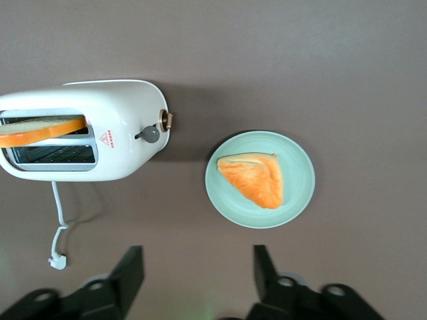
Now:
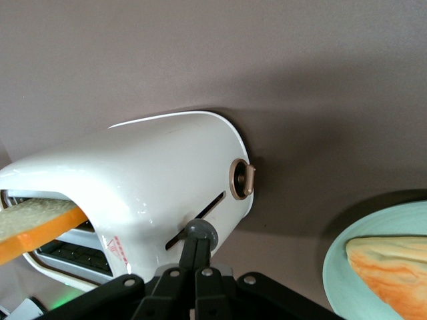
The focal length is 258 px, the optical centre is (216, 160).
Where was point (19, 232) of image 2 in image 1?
[47, 126]
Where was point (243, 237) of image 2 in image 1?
[158, 166]
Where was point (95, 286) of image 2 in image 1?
[78, 172]
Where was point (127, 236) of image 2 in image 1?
[116, 130]
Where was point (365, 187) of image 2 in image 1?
[226, 129]
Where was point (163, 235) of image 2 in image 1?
[133, 132]
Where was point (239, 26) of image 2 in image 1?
[168, 35]
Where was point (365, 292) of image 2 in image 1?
[226, 189]
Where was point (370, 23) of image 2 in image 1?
[229, 50]
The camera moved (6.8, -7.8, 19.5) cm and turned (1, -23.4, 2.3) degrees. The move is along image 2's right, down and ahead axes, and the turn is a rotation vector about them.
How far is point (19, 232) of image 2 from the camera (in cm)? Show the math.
Same point in image 1: (47, 126)
Lens distortion: small
Corrected for the turn = (47, 126) rotated by (-1, 23.4, -2.3) degrees = (171, 139)
Disparity in x = 171 - 19 = 152 px
Pixels from centre = 171 - 216 = -45 px
Depth = (focal length * move right - pixels from centre * move ahead) / disparity = (258 * 6.8 - (-45) * 19.5) / 152 = (1754.4 - (-877.5)) / 152 = 2631.9 / 152 = 17.3 cm
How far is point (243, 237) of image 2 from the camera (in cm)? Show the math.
Same point in image 1: (158, 166)
Lens distortion: small
Corrected for the turn = (158, 166) rotated by (-1, 23.4, -2.3) degrees = (265, 171)
Disparity in y = 171 - 237 = -66 px
Pixels from centre = 171 - 160 = 11 px
Depth = (focal length * move down - pixels from centre * move ahead) / disparity = (258 * (-7.8) - 11 * 19.5) / (-66) = (-2012.4 - 214.5) / (-66) = -2226.9 / (-66) = 33.7 cm
